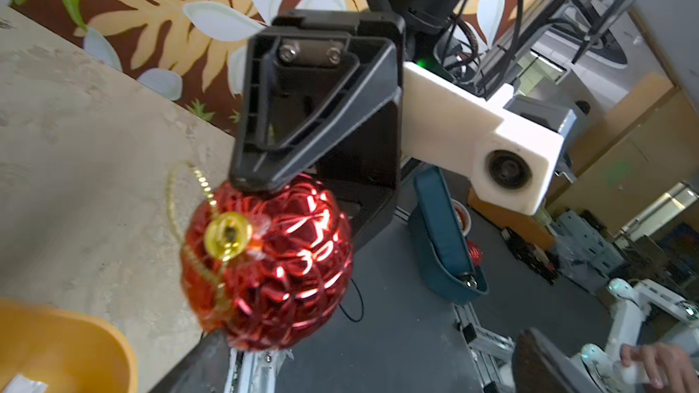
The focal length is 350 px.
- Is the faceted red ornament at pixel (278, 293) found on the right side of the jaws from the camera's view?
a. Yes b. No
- b
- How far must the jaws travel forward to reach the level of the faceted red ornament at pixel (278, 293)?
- 0.8 centimetres
